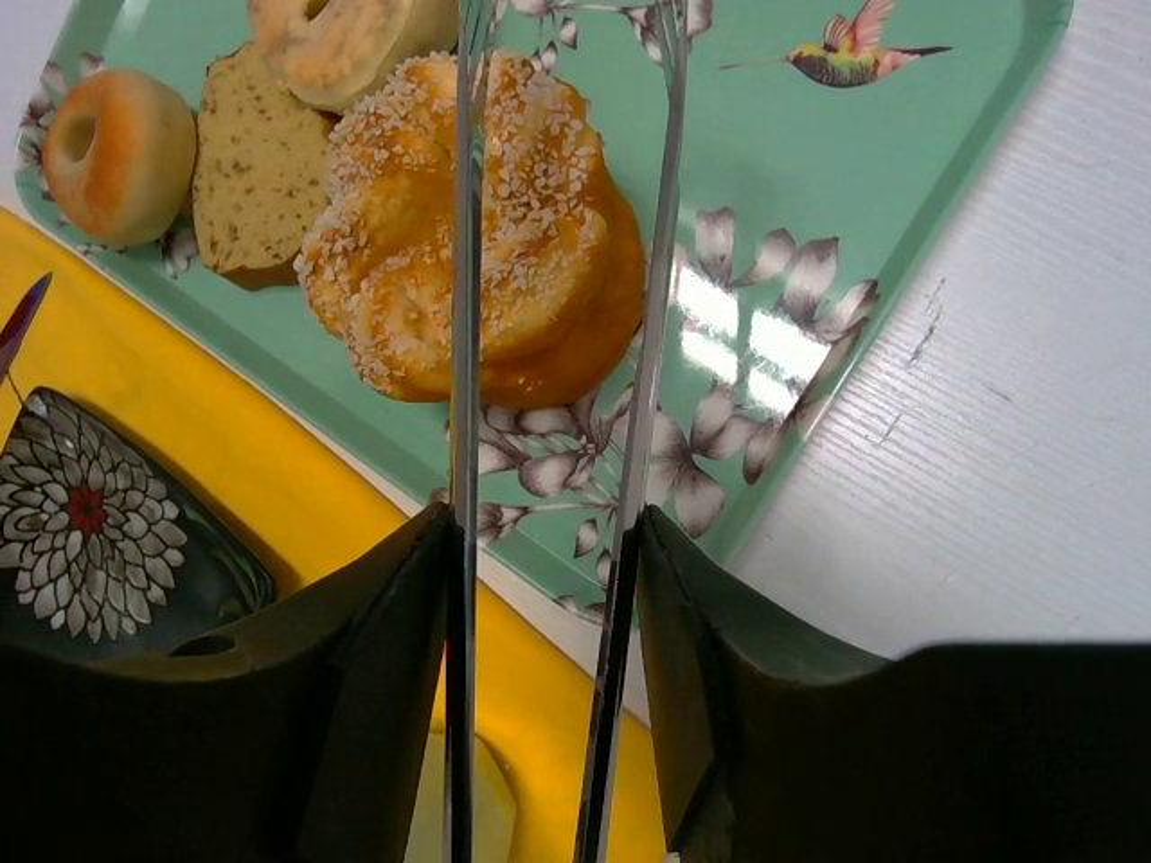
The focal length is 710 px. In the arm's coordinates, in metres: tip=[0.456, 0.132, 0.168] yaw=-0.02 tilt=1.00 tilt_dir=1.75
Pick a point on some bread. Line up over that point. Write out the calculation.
Bread: at (493, 252)
Where the gripper would land: (665, 512)
Error right in the picture: about -0.040 m
Error up in the picture: about 0.082 m
Picture right, in the arm's axes = (cos(yaw), sin(yaw)) = (cos(-0.02), sin(-0.02)) = (1.000, -0.020)
Picture up, in the arm's axes = (-sin(yaw), cos(yaw)) = (0.020, 1.000)
Move = error right * picture right + error up * picture up = -0.040 * (1.000, -0.020) + 0.082 * (0.020, 1.000) = (-0.038, 0.083) m
Target = tip + move = (0.456, 0.132) + (-0.038, 0.083) = (0.418, 0.215) m
Distance to move = sqrt((-0.038)^2 + 0.083^2) = 0.091 m
Already lined up (within 0.02 m)? 0.091 >= 0.02, so no
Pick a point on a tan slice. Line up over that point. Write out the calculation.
Tan slice: at (252, 162)
Where the gripper would land: (665, 512)
Error right in the picture: about -0.189 m
Error up in the picture: about 0.160 m
Picture right, in the arm's axes = (cos(yaw), sin(yaw)) = (cos(-0.02), sin(-0.02)) = (1.000, -0.020)
Picture up, in the arm's axes = (-sin(yaw), cos(yaw)) = (0.020, 1.000)
Move = error right * picture right + error up * picture up = -0.189 * (1.000, -0.020) + 0.160 * (0.020, 1.000) = (-0.186, 0.164) m
Target = tip + move = (0.456, 0.132) + (-0.186, 0.164) = (0.270, 0.296) m
Distance to move = sqrt((-0.186)^2 + 0.164^2) = 0.248 m
Already lined up (within 0.02 m)? 0.248 >= 0.02, so no
